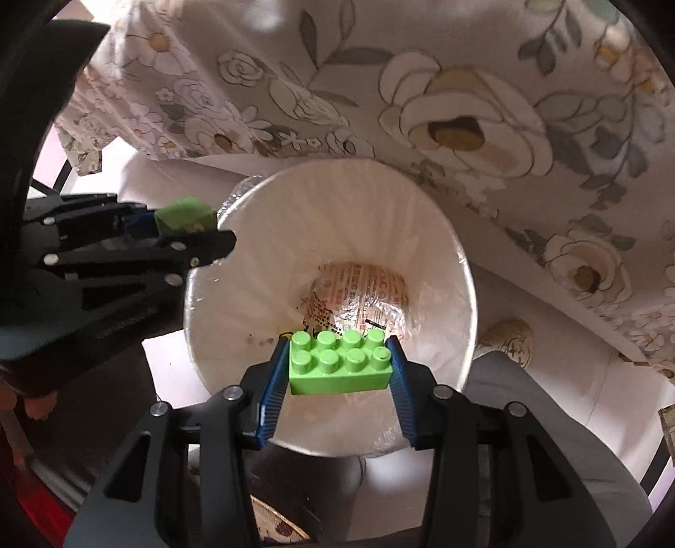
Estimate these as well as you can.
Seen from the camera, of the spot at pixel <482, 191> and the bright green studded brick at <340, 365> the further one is the spot at pixel <482, 191>.
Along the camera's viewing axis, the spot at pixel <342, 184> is 230 millimeters out.
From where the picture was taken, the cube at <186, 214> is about 122 millimeters away.
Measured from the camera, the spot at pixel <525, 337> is 367 millimeters away.
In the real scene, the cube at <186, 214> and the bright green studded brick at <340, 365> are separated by 114 millimeters, point to point.
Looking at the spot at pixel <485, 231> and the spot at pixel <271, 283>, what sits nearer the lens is the spot at pixel <485, 231>.
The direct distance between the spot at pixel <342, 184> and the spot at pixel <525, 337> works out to 404 millimeters.
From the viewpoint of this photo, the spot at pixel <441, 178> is 155 millimeters away.
